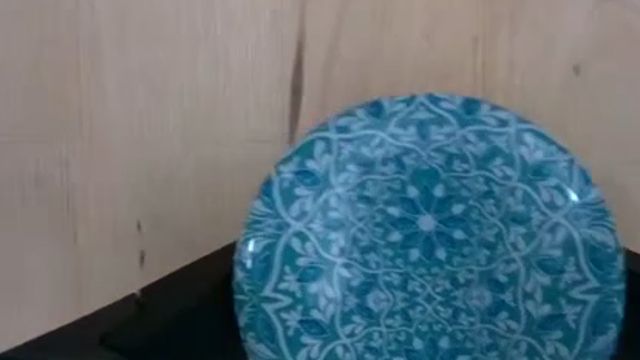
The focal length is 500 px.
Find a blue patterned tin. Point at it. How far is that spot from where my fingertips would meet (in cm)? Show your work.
Where the fingertips would meet: at (420, 256), depth ≈ 11.0 cm
Blue patterned tin: at (433, 269), depth ≈ 8.0 cm
Forward = object depth - fingertip depth = 8.0 - 11.0 = -3.0 cm
Right of the fingertips ≈ -0.1 cm
Down from the fingertips ≈ -0.3 cm
Distance = √(forward² + right² + down²) = √((-3.0)² + (-0.1)² + (-0.3)²) = 3.0 cm
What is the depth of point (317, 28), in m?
0.12
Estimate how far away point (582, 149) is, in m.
0.12
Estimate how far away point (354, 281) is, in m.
0.08
